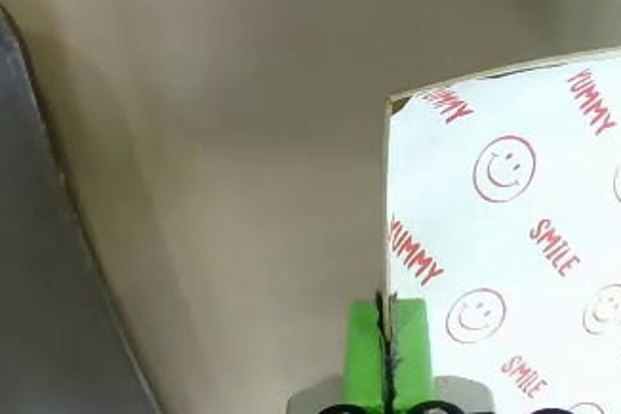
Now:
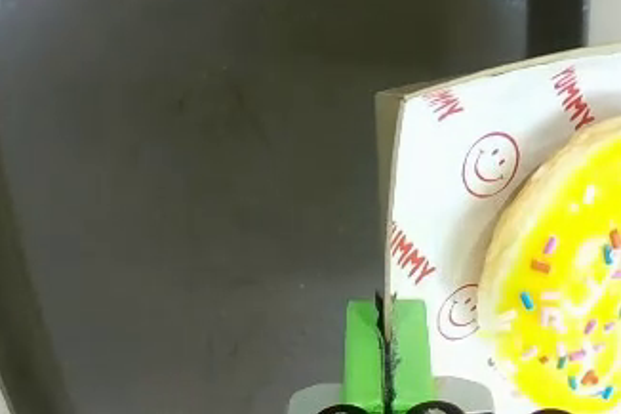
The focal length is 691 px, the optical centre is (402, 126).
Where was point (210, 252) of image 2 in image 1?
out of view
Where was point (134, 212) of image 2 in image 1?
out of view
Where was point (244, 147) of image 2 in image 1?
out of view
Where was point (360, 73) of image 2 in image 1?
out of view
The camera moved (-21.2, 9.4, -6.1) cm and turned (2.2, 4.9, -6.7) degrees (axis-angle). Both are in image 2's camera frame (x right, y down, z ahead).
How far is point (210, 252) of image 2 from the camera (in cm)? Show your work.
Match in image 1: out of view, so can't triangulate
Estimated depth: about 31.5 cm
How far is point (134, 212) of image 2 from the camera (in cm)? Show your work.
Match in image 1: out of view, so can't triangulate
Estimated depth: about 30.2 cm
